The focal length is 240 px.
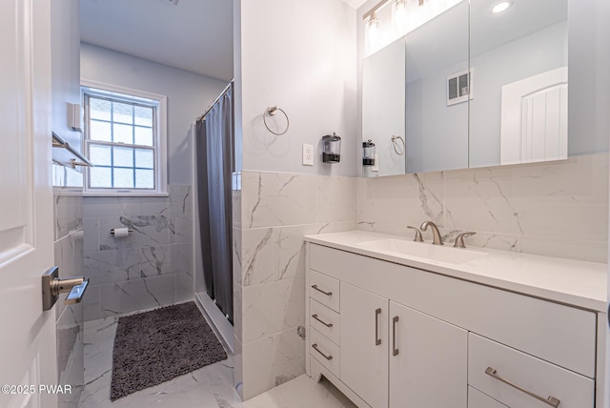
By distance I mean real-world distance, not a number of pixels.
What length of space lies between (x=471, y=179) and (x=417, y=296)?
70 centimetres

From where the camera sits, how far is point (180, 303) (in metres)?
2.65

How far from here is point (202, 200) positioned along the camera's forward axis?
2.60 m

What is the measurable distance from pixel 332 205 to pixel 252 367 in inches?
42.5

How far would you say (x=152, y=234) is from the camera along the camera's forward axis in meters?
2.56

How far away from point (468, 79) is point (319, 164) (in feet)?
2.98

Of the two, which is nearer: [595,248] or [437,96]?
[595,248]

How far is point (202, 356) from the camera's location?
1.72 metres

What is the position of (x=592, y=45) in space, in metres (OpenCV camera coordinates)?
(1.07, -0.59, 0.91)

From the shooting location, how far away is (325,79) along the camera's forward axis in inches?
65.4

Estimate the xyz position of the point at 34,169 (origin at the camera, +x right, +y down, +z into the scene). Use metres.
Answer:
(-0.49, -0.06, 0.45)

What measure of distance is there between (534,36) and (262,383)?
2.16 m

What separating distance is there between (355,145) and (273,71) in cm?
78

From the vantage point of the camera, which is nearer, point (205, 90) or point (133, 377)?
point (133, 377)

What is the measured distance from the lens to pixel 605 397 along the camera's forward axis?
36 cm

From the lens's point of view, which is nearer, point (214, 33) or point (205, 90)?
point (214, 33)

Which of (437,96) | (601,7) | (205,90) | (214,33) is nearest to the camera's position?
(601,7)

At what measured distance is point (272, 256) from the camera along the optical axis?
4.71 feet

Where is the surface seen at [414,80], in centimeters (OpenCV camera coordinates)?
(66, -75, 148)

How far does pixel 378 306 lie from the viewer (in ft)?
3.52

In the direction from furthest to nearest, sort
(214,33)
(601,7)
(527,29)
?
(214,33) > (527,29) > (601,7)

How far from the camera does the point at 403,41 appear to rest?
1515 mm

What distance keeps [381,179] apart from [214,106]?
1.58 metres
